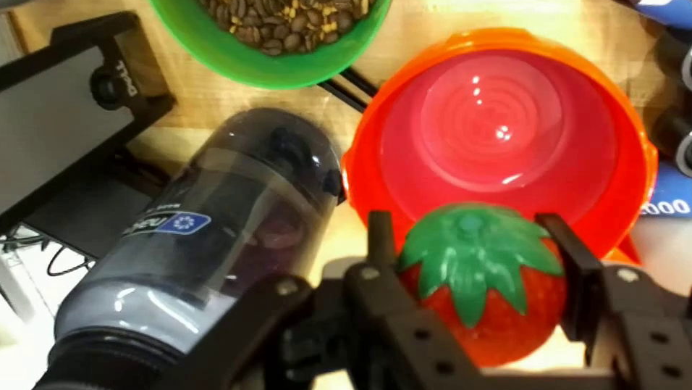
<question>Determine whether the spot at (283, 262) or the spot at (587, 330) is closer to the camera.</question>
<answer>The spot at (587, 330)</answer>
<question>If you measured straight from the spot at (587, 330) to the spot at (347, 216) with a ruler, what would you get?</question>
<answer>25.2 cm</answer>
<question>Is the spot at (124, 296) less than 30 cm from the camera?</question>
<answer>Yep</answer>
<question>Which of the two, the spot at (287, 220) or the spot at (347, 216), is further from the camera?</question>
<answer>The spot at (347, 216)</answer>
